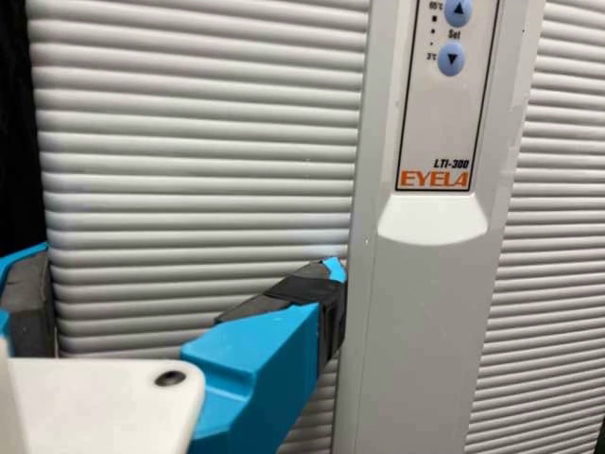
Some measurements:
How far is point (456, 24) from me, looking through this camera?
Options: 36.3 cm | 25.7 cm | 18.2 cm
=> 18.2 cm
30 cm: is point (363, 95) farther than that from the camera?
Options: No | Yes
=> No
is point (446, 315) further away than 40 cm from cam
Options: No | Yes
=> No
Please tell me the depth of point (158, 100) as seen from the camera.
Options: 34.0 cm | 73.1 cm | 7.3 cm | 15.8 cm
=> 15.8 cm
In this picture, how far from the camera is point (305, 30)?
Options: 45.4 cm | 27.4 cm | 75.0 cm | 16.6 cm
=> 16.6 cm
How far into the scene is point (401, 410), counting from the camera?
Options: 22.0 cm | 63.8 cm | 108.4 cm | 37.5 cm
=> 22.0 cm
Range to point (70, 115)?
Options: 71.6 cm | 32.9 cm | 15.1 cm | 7.0 cm
=> 15.1 cm
Find the real distance, not the image one, between point (363, 95) and point (305, 30).
Options: 3.4 cm | 0.7 cm | 1.6 cm
=> 3.4 cm
